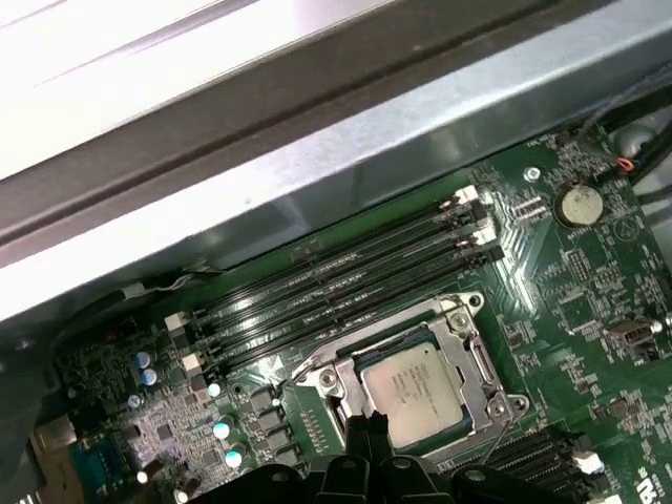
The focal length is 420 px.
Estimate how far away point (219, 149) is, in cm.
6.0
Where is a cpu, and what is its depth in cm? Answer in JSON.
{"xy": [413, 393], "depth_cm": 19.8}
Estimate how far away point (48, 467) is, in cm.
18.2
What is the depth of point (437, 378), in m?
0.198
